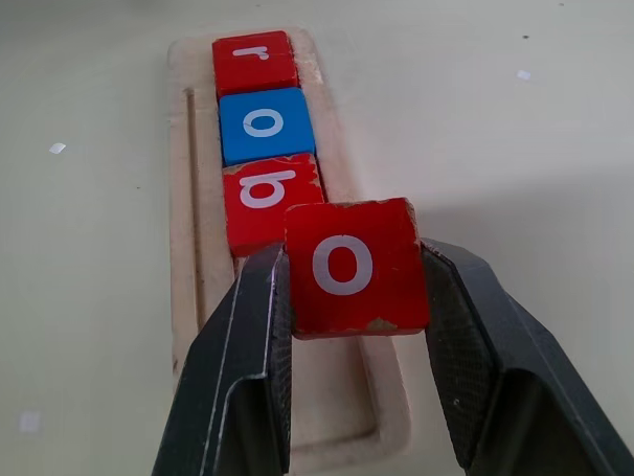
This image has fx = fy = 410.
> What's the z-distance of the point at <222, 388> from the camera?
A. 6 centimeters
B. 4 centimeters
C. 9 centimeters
A.
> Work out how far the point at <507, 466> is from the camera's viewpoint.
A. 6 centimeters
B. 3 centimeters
A.
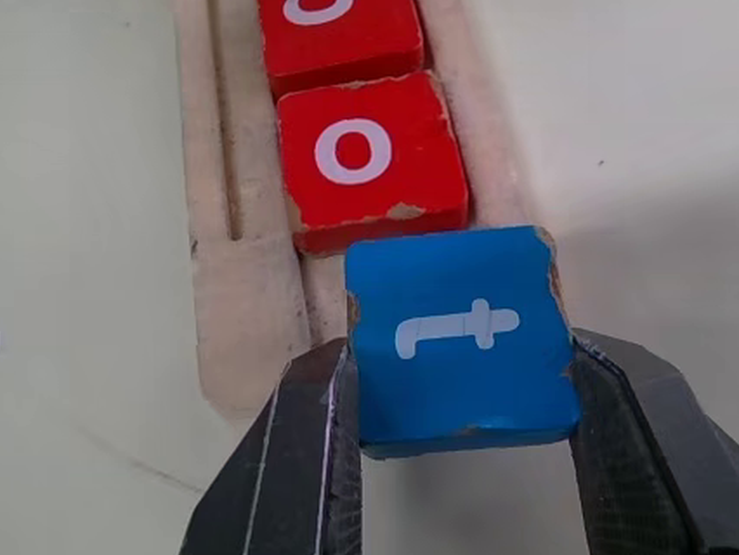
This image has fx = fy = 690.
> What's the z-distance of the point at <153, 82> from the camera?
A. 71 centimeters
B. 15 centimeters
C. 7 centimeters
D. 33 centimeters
B.
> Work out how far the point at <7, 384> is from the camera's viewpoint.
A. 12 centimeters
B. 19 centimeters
A.
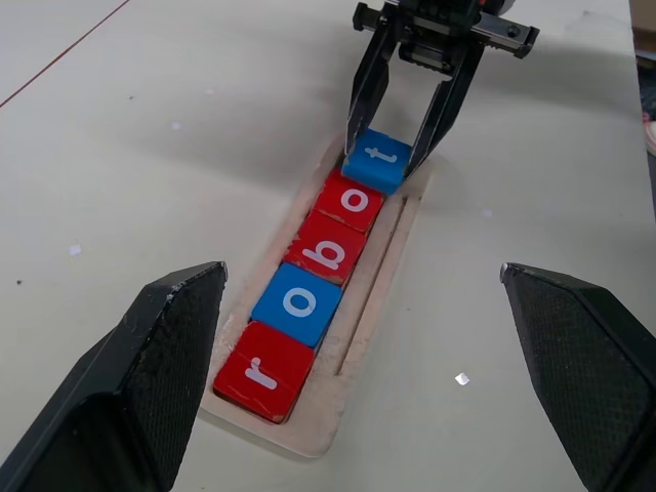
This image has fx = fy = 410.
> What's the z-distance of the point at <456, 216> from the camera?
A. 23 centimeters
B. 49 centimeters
A.
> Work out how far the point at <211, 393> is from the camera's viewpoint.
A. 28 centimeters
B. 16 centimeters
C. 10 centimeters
B.
